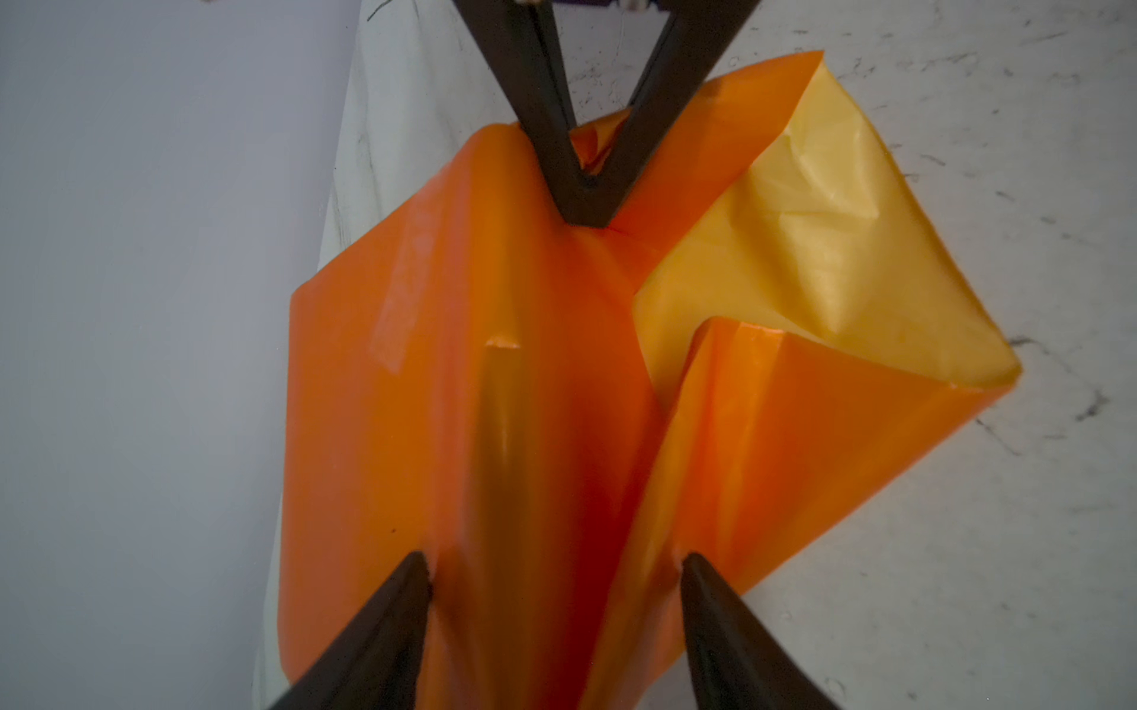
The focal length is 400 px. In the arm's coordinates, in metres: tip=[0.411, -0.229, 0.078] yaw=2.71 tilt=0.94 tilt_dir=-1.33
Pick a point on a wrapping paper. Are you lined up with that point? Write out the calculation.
Wrapping paper: at (400, 380)
Spot straight below the gripper: (560, 577)
Error right in the image ≈ -0.042 m
Error up in the image ≈ 0.047 m
Image right, in the arm's axes = (cos(yaw), sin(yaw)) = (cos(2.71), sin(2.71)) = (-0.908, 0.418)
Image up, in the arm's axes = (-sin(yaw), cos(yaw)) = (-0.418, -0.908)
Move = error right × image right + error up × image up = -0.042 × (-0.908, 0.418) + 0.047 × (-0.418, -0.908) = (0.018, -0.060) m
New position = tip + move = (0.411, -0.229) + (0.018, -0.060) = (0.429, -0.289) m
Length of the move = √(0.018² + (-0.060)²) = 0.063 m
Lined up (within 0.02 m)? 0.063 ≥ 0.02, so no
